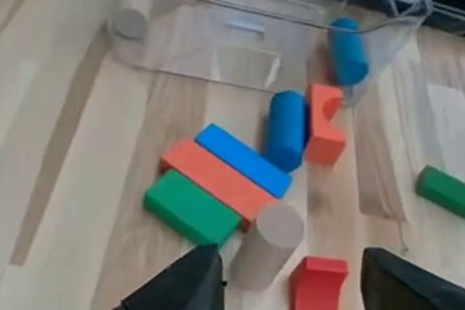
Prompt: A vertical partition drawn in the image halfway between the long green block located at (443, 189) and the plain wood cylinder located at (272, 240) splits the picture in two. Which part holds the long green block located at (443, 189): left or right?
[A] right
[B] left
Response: A

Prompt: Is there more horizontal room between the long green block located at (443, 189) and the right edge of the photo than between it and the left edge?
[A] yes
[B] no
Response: B

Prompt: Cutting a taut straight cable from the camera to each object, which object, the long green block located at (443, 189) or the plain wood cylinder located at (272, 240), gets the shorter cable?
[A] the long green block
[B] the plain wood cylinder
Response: B

